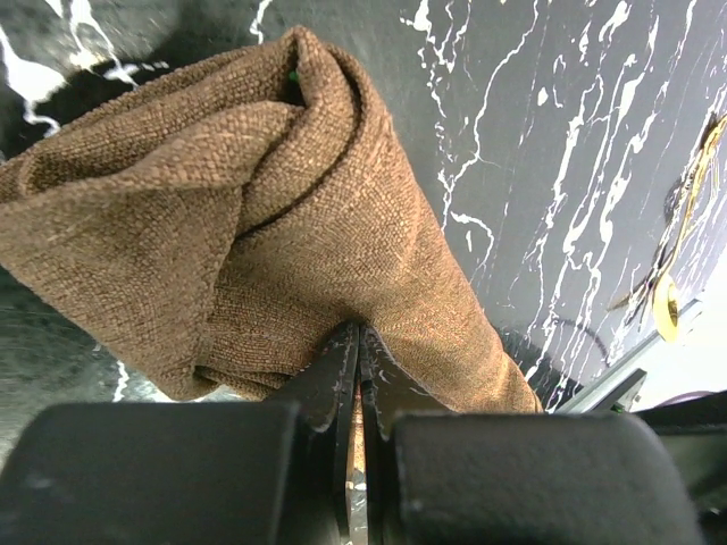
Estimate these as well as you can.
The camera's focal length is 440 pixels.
measured depth of the surface at <462, 94>: 15 cm
depth reading for the surface at <120, 315>: 9 cm
the surface at <649, 49> z-depth: 22 cm
depth reading for the surface at <165, 369>: 11 cm
spatial distance the surface at <64, 223> to the surface at <358, 84>: 6 cm
3D distance between the surface at <649, 49> and the surface at <120, 315>: 26 cm
the surface at <358, 84> camera range: 10 cm
